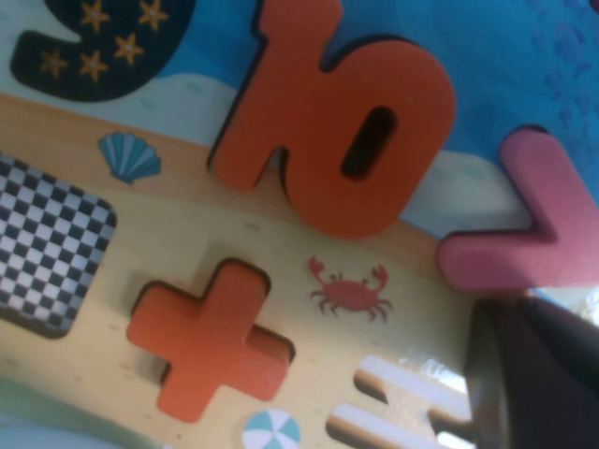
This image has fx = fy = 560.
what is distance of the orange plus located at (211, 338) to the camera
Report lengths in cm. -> It's about 12.6 cm away.
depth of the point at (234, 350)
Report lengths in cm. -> It's 12.6 cm away.
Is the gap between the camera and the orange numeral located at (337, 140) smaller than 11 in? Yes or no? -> yes
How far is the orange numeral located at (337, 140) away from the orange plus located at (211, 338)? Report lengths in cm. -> They're about 5.2 cm apart.
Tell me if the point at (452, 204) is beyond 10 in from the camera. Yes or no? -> no
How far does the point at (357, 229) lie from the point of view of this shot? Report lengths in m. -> 0.119 m or so.
